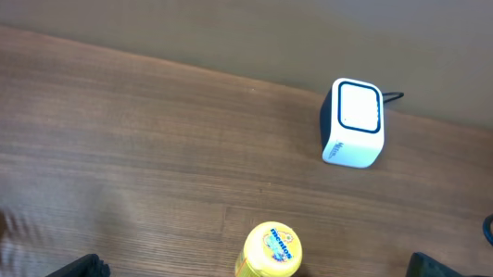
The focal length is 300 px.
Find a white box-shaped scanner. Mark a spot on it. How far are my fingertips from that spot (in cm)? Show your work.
Where the fingertips would meet: at (253, 270), depth: about 9.5 cm
White box-shaped scanner: at (351, 113), depth: about 46.8 cm
Forward = object depth - fingertip depth = 46.8 - 9.5 = 37.3 cm
Right of the fingertips: about 15.0 cm
Down from the fingertips: about -11.2 cm
Straight-line distance = sqrt(forward^2 + right^2 + down^2) = sqrt(37.3^2 + 15.0^2 + (-11.2)^2) = 41.7 cm
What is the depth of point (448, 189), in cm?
51.7
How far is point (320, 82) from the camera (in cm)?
59.4
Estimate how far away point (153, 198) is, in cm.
39.4
